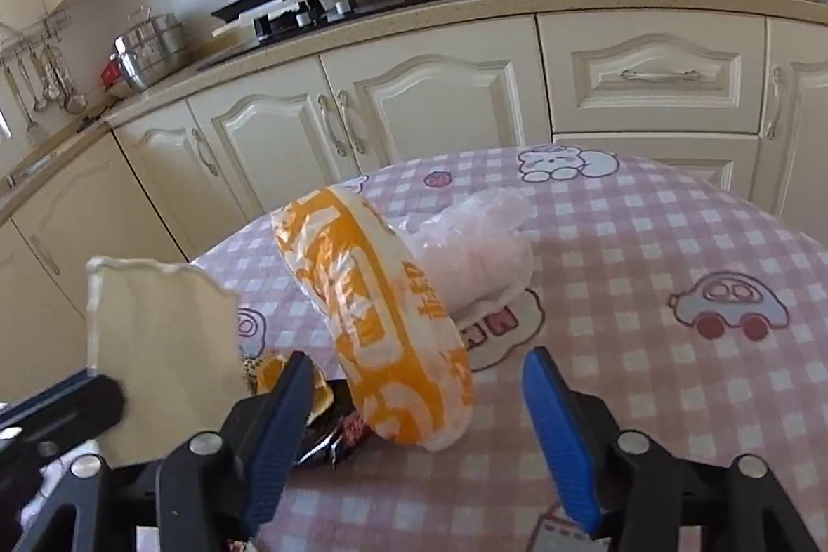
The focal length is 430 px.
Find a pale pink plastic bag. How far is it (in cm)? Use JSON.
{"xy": [481, 251], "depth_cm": 19.5}
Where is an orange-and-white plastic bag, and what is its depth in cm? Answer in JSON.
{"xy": [377, 328], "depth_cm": 14.8}
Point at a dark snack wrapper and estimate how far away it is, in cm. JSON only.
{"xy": [336, 435], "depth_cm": 17.3}
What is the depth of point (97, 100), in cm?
142.5
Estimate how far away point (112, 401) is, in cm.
11.7
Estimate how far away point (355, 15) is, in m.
0.769
